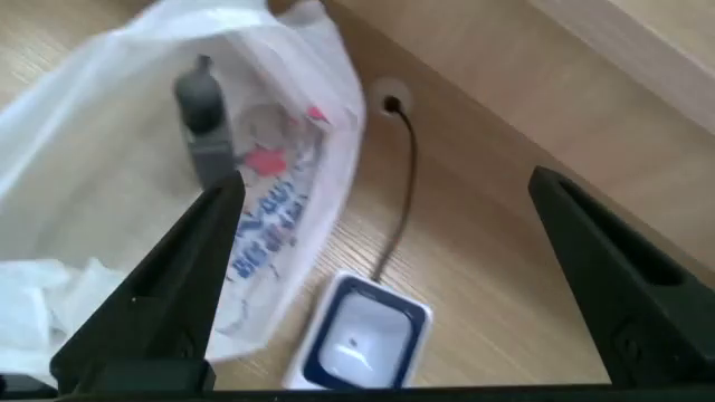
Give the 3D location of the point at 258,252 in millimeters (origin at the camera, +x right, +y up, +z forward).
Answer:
(-88, -49, 327)

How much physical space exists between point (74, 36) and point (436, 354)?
49.7 centimetres

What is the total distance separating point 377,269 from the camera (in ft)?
1.300

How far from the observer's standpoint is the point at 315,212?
0.314 metres

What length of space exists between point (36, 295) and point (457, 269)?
37.6 cm

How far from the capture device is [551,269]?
1.491ft

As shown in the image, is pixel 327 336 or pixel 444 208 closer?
pixel 327 336

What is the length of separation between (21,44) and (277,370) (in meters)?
0.398

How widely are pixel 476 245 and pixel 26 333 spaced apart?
0.408 m

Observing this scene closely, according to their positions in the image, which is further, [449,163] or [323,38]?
[449,163]

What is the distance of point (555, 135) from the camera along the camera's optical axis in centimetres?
44.7

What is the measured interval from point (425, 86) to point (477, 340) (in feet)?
1.032

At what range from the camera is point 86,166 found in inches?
13.12

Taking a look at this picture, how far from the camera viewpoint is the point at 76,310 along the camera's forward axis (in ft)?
0.791

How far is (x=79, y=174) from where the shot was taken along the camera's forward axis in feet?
1.083

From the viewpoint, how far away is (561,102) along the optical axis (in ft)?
1.333

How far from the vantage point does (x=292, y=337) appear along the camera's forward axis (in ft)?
1.152

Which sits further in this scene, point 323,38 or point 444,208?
point 444,208

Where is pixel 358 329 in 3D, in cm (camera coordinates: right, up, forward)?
(0.1, -11.5, 32.0)

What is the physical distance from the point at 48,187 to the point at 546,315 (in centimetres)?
53.6

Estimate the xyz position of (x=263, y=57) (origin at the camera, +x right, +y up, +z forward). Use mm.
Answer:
(-70, 105, 272)
